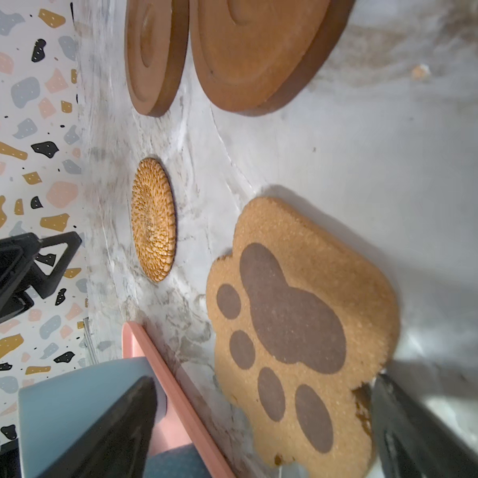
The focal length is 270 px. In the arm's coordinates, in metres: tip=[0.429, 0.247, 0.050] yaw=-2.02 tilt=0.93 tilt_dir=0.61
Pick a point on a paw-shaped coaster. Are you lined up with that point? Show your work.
Paw-shaped coaster: pixel (302, 304)
Spot straight below the gripper: (313, 364)
Gap right in the picture ≈ -0.005 m
Gap up in the picture ≈ 0.023 m
Picture right, in the arm's axes = (cos(yaw), sin(yaw)) = (cos(-2.02), sin(-2.02)) = (-0.434, -0.901)
Picture up, in the arm's axes = (-sin(yaw), cos(yaw)) = (0.901, -0.434)
Move = gap right · picture right + gap up · picture up = -0.005 · (-0.434, -0.901) + 0.023 · (0.901, -0.434) = (0.023, -0.005) m
New position = tip + move = (0.429, 0.247) + (0.023, -0.005) = (0.452, 0.242) m
Distance to move = √(0.023² + (-0.005)²) = 0.024 m
Lined up (within 0.02 m)? 0.024 ≥ 0.02, so no
